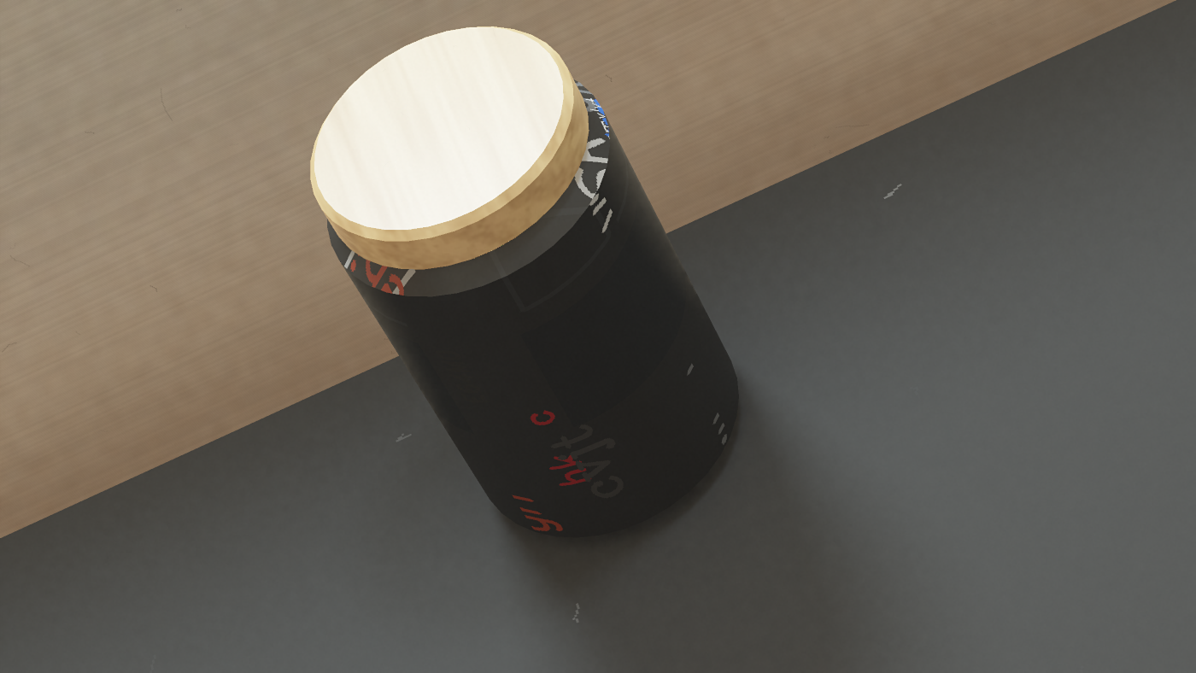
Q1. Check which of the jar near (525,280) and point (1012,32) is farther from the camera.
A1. point (1012,32)

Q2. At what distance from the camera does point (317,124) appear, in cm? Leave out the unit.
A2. 102.9

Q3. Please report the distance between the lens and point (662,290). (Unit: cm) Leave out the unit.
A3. 85.9

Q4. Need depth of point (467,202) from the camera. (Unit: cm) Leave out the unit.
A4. 80.8

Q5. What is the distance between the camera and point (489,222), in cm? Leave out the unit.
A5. 80.8

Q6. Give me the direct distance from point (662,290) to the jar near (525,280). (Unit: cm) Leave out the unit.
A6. 5.3

